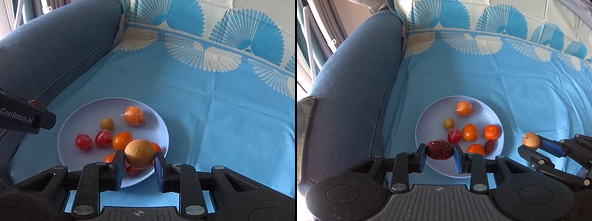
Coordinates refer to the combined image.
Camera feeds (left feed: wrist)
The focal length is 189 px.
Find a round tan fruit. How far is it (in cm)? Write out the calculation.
Position in the image: (139, 153)
Endpoints: (138, 139), (140, 169)
Size in the image = sqrt((140 - 138)^2 + (169 - 139)^2) = 30 px
Physical size ≈ 2.2 cm
Depth = focal length * physical size / size in the image = 189 * 2.2 / 30 = 13.9 cm
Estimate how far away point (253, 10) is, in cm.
46.8
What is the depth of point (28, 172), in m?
0.28
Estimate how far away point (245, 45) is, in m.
0.54
